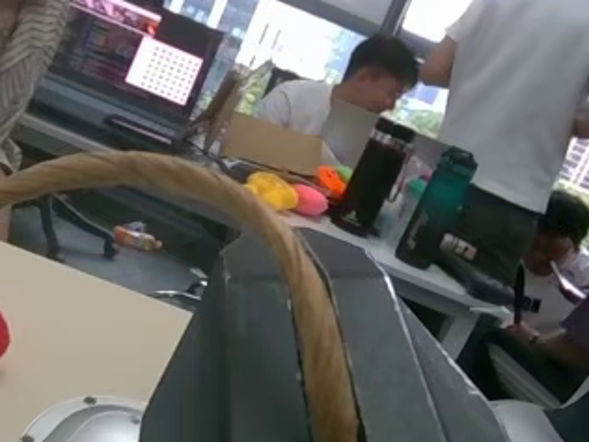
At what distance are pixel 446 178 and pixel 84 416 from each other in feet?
3.55

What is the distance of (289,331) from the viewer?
0.07 meters

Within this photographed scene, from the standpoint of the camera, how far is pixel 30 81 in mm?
934

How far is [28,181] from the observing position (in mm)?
97

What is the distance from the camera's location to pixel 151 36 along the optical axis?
1.50 meters

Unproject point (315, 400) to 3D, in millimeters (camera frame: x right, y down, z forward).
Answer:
(2, 15, 61)

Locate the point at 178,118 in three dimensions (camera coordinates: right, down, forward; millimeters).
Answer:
(-245, -214, 1520)

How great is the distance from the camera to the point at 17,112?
946mm

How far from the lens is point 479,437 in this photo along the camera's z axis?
0.217 feet

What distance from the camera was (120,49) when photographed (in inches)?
59.20

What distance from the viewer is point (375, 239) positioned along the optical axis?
1420 millimetres
